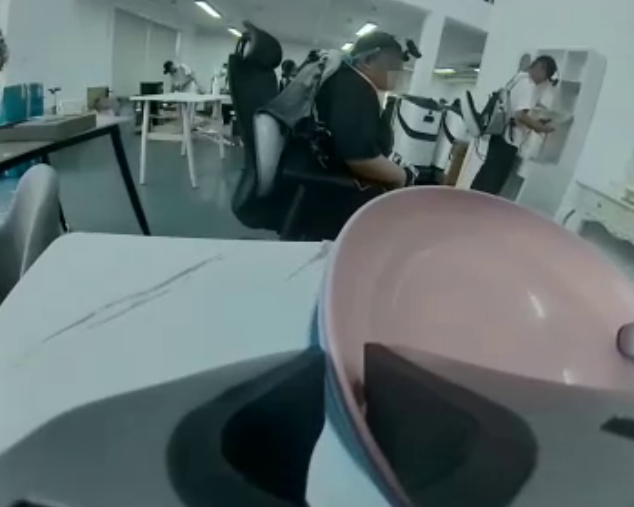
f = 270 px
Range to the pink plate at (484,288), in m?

0.167

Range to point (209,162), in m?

2.904

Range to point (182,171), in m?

2.589

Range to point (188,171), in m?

2.607

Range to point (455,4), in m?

2.558

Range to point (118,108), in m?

3.856

